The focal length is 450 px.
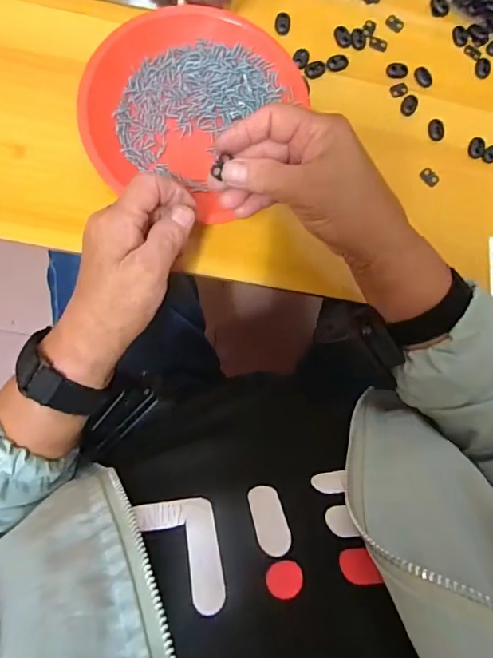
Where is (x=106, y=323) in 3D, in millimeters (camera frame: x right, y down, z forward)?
(-87, -6, 283)

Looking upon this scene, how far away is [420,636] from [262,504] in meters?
0.085

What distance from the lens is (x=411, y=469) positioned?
0.887 feet

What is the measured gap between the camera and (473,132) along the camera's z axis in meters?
0.428

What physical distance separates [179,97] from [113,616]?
1.218ft

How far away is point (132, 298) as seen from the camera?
276 mm

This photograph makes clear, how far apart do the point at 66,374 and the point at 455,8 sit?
0.501m

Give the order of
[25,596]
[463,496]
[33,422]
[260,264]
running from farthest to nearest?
[260,264]
[33,422]
[463,496]
[25,596]

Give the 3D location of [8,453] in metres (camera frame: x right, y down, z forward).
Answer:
(-0.144, 0.073, 0.287)

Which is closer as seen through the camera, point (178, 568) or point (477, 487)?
point (178, 568)

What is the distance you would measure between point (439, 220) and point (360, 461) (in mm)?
273

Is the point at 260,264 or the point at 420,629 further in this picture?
the point at 260,264

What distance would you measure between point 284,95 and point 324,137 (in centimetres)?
15.5

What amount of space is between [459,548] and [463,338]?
122mm

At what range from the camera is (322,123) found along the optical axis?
0.260 m

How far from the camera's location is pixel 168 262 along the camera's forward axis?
0.281 metres

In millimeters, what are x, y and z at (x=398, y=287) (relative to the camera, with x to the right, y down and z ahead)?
(97, -28, 288)

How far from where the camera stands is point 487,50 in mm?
433

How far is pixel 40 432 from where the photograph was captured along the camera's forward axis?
301 mm

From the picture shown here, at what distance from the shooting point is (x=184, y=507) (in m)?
0.241

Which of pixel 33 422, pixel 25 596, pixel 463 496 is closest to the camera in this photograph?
pixel 25 596

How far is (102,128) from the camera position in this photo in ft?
1.191
